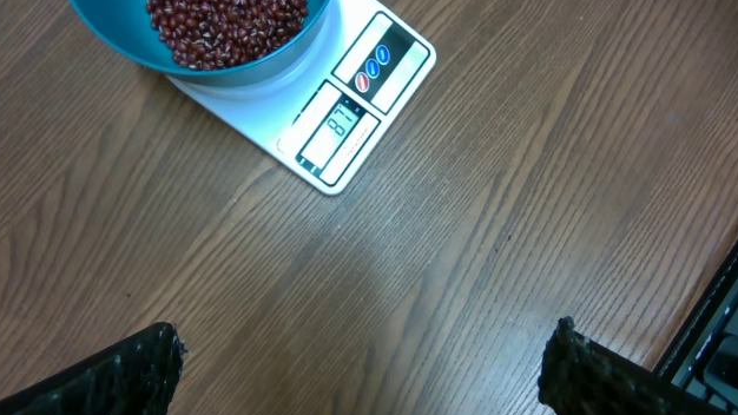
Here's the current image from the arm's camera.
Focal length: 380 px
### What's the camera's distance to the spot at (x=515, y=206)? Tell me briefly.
The z-distance from the camera to the spot at (x=515, y=206) is 32.6 cm.

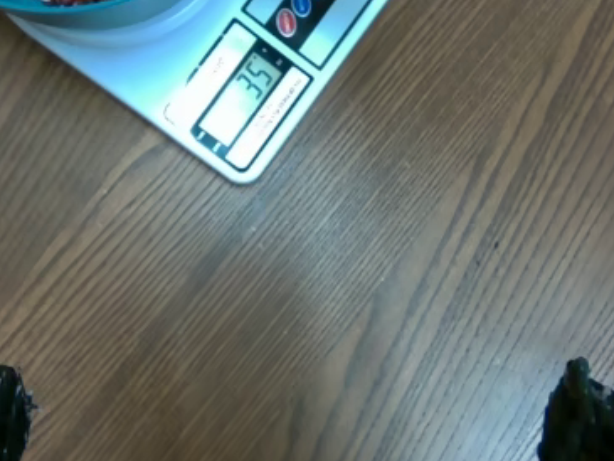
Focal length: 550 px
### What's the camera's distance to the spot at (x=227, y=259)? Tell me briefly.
The z-distance from the camera to the spot at (x=227, y=259) is 31.3 cm.

